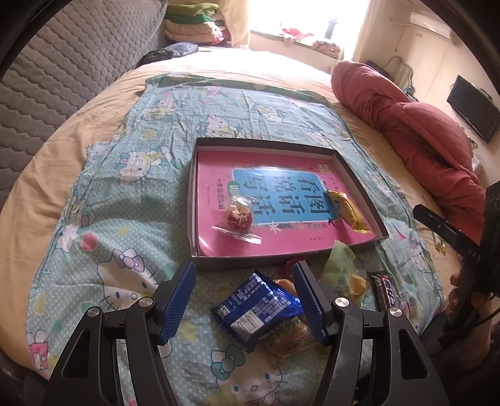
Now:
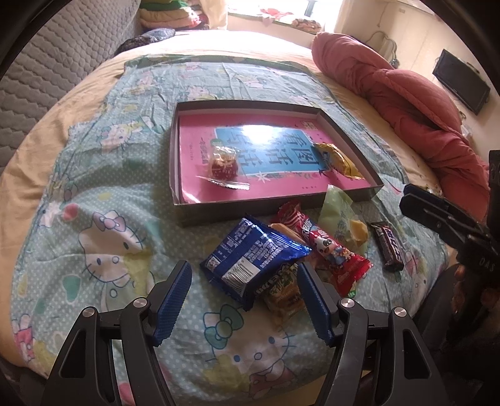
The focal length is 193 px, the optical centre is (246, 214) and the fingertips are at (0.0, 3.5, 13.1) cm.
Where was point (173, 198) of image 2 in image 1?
[191, 248]
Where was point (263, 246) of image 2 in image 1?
[269, 303]
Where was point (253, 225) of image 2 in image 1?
[262, 281]
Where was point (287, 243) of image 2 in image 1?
[290, 300]
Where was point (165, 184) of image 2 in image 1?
[182, 227]
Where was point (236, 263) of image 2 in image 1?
[244, 314]
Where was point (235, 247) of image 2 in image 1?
[244, 300]
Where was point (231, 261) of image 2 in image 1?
[239, 312]
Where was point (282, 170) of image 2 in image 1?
[293, 220]
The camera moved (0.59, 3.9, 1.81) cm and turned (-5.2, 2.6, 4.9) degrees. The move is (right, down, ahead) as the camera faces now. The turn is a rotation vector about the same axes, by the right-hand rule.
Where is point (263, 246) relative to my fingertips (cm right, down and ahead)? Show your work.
In image 1: (269, 303)
Lens distortion: too large to triangulate
Depth ≈ 15.3 cm
Right of the camera = (x − centre x) × depth ÷ focal length = (263 − 246) × 15.3 ÷ 193 = 1.3 cm
Down from the camera = (y − centre y) × depth ÷ focal length = (246 − 214) × 15.3 ÷ 193 = 2.5 cm
Offset = (right, down, depth) − fingertips = (1.3, 2.5, 15.3) − (0.0, 3.5, 13.1) = (1.3, -1.0, 2.2) cm
Between the fingers? no
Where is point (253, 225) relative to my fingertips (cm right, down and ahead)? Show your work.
In image 1: (262, 281)
Lens distortion: too large to triangulate
Depth ≈ 17.0 cm
Right of the camera = (x − centre x) × depth ÷ focal length = (253 − 246) × 17.0 ÷ 193 = 0.6 cm
Down from the camera = (y − centre y) × depth ÷ focal length = (225 − 214) × 17.0 ÷ 193 = 1.0 cm
Offset = (right, down, depth) − fingertips = (0.6, 1.0, 17.0) − (0.0, 3.5, 13.1) = (0.6, -2.5, 3.9) cm
Between the fingers? no
